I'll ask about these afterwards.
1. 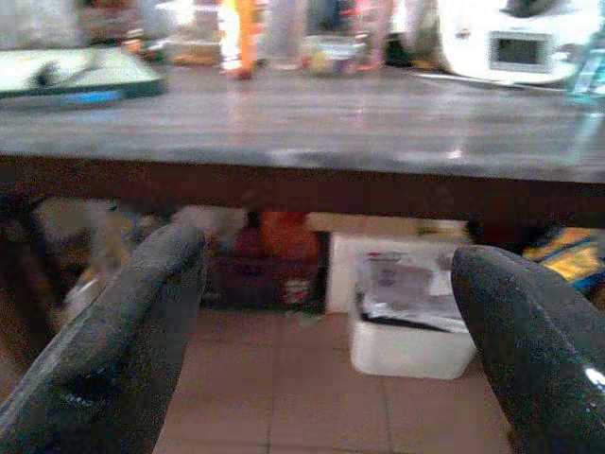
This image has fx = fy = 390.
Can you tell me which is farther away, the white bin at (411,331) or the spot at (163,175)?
The white bin at (411,331).
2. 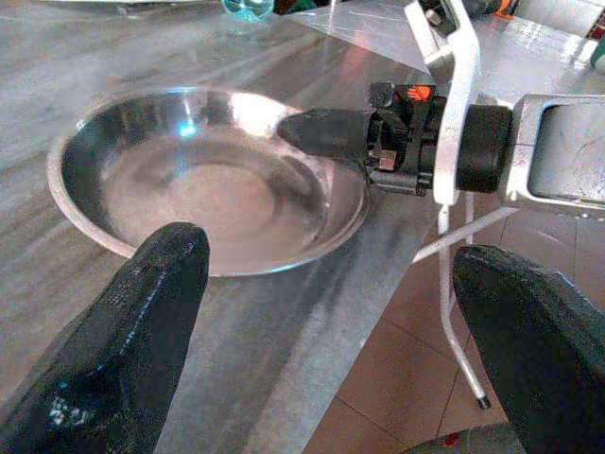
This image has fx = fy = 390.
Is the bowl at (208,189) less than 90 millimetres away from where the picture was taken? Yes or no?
No.
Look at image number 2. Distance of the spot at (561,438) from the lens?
About 63 millimetres.
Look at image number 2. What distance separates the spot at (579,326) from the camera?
About 63 millimetres.
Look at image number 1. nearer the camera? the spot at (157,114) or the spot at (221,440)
The spot at (157,114).
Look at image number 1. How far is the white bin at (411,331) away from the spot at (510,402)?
About 847 millimetres.
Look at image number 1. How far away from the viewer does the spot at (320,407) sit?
About 923 millimetres.
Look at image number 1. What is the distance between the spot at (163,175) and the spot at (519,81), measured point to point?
About 691 millimetres.
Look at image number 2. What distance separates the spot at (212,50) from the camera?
About 376 millimetres.
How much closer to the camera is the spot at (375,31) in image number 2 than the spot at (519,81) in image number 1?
190 millimetres.
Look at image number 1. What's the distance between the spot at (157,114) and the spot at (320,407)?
About 760 millimetres.
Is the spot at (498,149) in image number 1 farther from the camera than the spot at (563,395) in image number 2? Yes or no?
Yes.
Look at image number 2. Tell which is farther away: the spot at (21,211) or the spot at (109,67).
The spot at (109,67).
